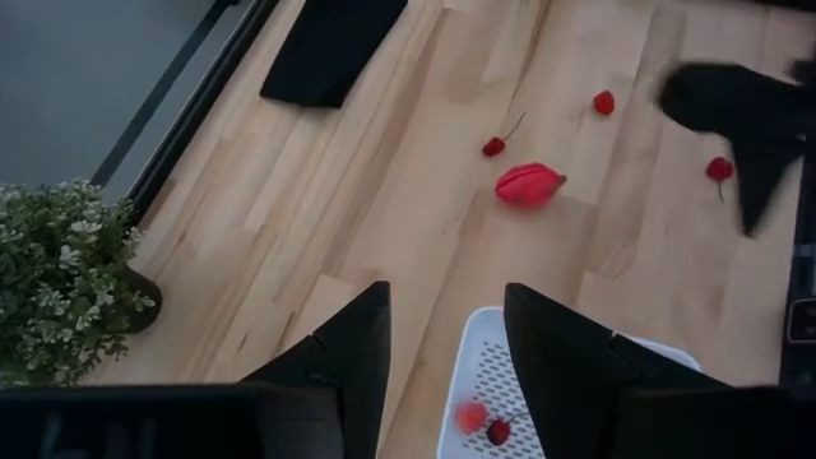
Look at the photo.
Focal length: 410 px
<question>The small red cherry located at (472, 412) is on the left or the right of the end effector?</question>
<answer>right</answer>
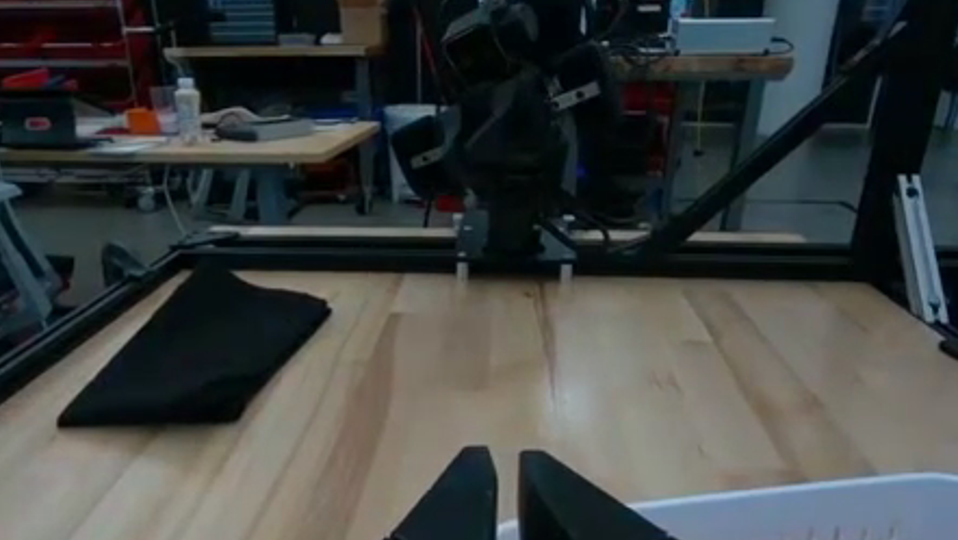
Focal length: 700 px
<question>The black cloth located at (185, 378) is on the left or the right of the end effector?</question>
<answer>left</answer>
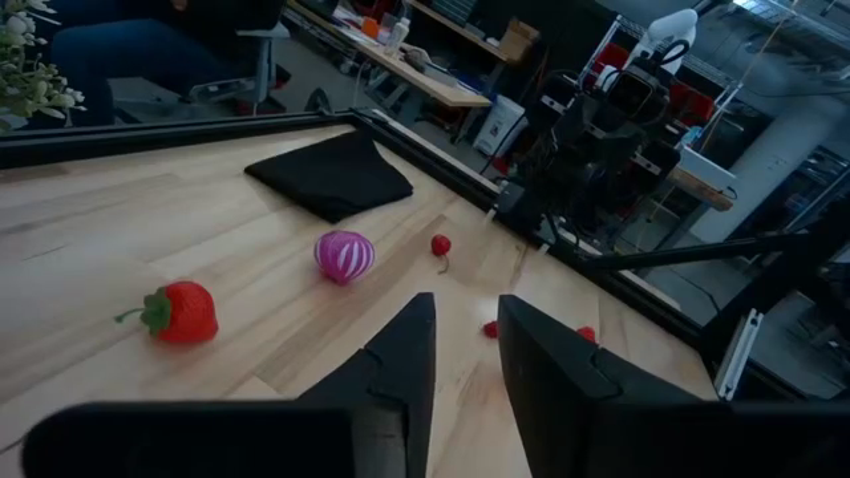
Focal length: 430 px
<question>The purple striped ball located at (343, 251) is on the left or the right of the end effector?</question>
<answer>left</answer>
